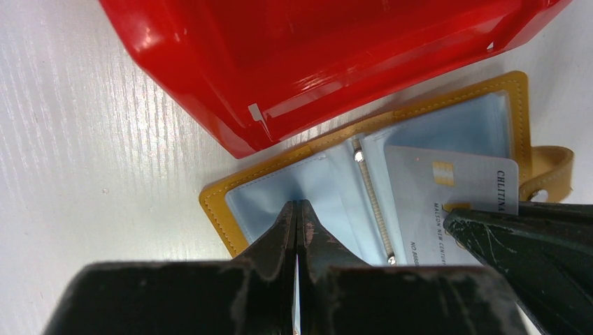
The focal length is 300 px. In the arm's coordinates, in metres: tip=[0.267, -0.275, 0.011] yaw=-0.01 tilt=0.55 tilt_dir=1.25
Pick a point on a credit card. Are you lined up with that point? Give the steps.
Credit card: at (443, 181)
Spot straight below the gripper: (295, 202)
Gap right in the image: about 0.059 m
Gap up in the image: about 0.020 m
Image right, in the arm's axes = (cos(yaw), sin(yaw)) = (cos(-0.01), sin(-0.01)) = (1.000, -0.010)
Image up, in the arm's axes = (-sin(yaw), cos(yaw)) = (0.010, 1.000)
Move = gap right * image right + gap up * image up = 0.059 * (1.000, -0.010) + 0.020 * (0.010, 1.000) = (0.059, 0.019) m
New position = tip + move = (0.267, -0.275) + (0.059, 0.019) = (0.326, -0.256) m
Length of the move = sqrt(0.059^2 + 0.019^2) = 0.062 m
Lined up (within 0.02 m)? 0.062 >= 0.02, so no
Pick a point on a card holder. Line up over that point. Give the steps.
Card holder: at (468, 125)
Spot straight below the gripper: (295, 202)
Gap right in the image: about 0.085 m
Gap up in the image: about 0.037 m
Image right, in the arm's axes = (cos(yaw), sin(yaw)) = (cos(-0.01), sin(-0.01)) = (1.000, -0.010)
Image up, in the arm's axes = (-sin(yaw), cos(yaw)) = (0.010, 1.000)
Move = gap right * image right + gap up * image up = 0.085 * (1.000, -0.010) + 0.037 * (0.010, 1.000) = (0.085, 0.036) m
New position = tip + move = (0.267, -0.275) + (0.085, 0.036) = (0.352, -0.239) m
Length of the move = sqrt(0.085^2 + 0.036^2) = 0.092 m
Lined up to begin with (within 0.02 m)? 0.092 >= 0.02, so no
